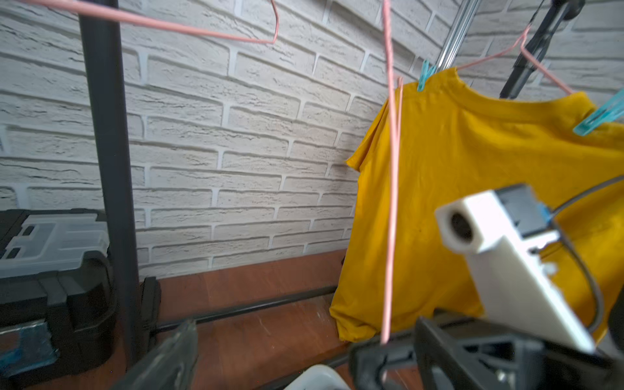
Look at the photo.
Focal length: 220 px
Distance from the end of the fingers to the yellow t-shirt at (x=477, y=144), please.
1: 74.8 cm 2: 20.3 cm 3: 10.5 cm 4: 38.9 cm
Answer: 4
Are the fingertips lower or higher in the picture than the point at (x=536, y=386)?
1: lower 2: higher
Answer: 2
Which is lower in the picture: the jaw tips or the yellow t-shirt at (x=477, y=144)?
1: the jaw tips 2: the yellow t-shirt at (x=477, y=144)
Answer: 1
